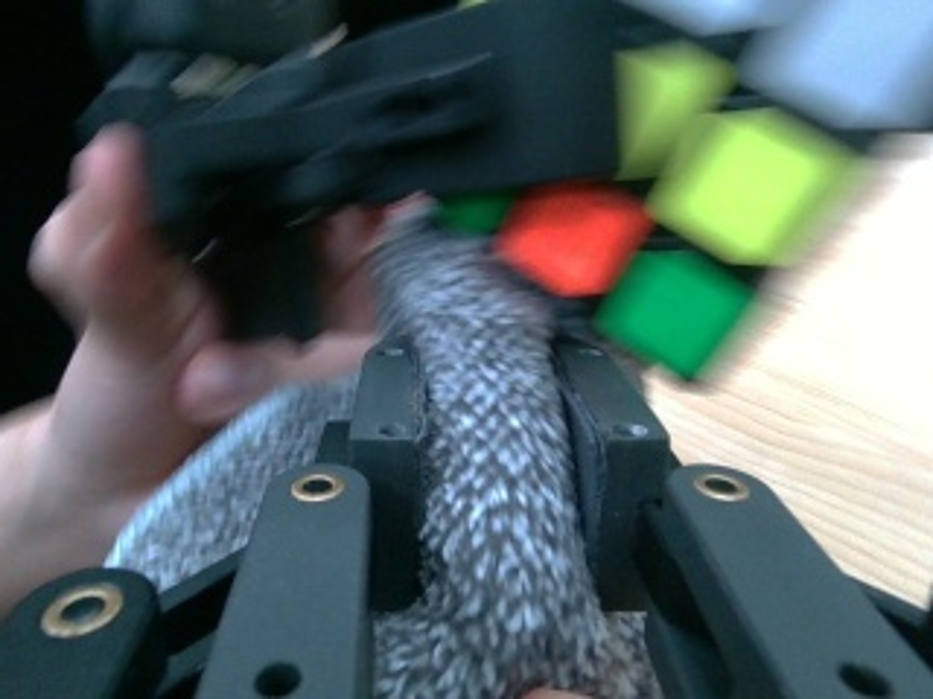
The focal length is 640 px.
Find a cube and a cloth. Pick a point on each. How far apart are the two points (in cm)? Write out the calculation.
Cube: at (672, 190), depth ≈ 7.8 cm
Cloth: at (500, 496), depth ≈ 7.4 cm
Gap in the image plane ≈ 4.3 cm
Depth gap = 7.8 - 7.4 = 0.4 cm
Total distance = sqrt(gap in the image plane^2 + depth gap^2) = sqrt(4.3^2 + 0.4^2) = 4.3 cm
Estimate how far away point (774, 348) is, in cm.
31.5
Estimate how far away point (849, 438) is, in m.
0.252
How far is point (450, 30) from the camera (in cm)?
8.0
